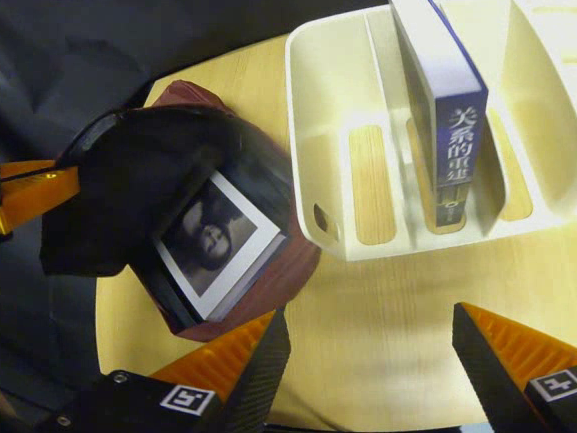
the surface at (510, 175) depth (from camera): 320 mm
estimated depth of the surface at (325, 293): 369 mm
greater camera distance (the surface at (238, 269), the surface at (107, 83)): the surface at (107, 83)
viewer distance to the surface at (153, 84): 720 mm
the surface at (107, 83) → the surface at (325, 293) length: 754 mm
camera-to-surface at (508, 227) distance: 303 mm
